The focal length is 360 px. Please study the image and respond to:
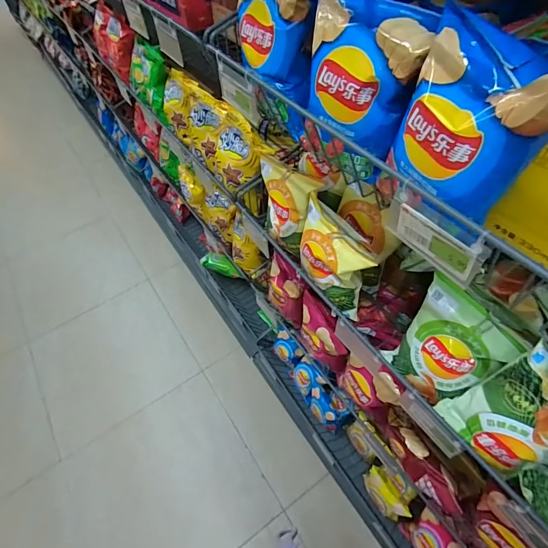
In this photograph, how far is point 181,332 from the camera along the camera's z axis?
1.494m

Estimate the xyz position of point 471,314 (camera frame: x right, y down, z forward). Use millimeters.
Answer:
(273, 56, 493)

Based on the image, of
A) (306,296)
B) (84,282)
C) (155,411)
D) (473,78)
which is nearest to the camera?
(473,78)

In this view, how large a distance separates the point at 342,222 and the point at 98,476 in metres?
1.274

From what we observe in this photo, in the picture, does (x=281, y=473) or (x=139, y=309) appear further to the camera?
(x=139, y=309)

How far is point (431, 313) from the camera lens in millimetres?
518

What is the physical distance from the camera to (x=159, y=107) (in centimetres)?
100.1

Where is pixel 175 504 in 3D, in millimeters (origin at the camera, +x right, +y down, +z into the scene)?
(-329, 774, 1197)

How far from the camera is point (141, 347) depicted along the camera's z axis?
1477mm

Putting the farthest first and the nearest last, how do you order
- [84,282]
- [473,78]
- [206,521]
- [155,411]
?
[84,282] → [155,411] → [206,521] → [473,78]

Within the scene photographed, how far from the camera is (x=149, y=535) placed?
45.47 inches

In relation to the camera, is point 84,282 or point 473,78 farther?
point 84,282

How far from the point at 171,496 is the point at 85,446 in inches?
14.70

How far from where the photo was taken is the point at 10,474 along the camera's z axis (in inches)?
49.15

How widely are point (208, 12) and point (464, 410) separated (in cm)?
90.4

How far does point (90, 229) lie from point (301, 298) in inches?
60.98

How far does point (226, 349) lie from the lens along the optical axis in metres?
1.436

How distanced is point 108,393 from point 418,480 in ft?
3.850

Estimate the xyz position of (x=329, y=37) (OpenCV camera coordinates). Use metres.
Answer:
(0.060, -0.253, 0.382)

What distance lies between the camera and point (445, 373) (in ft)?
1.679

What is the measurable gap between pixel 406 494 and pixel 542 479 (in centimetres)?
58.3

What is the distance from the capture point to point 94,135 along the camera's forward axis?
198.3 centimetres

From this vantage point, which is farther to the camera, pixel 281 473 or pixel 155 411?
pixel 155 411
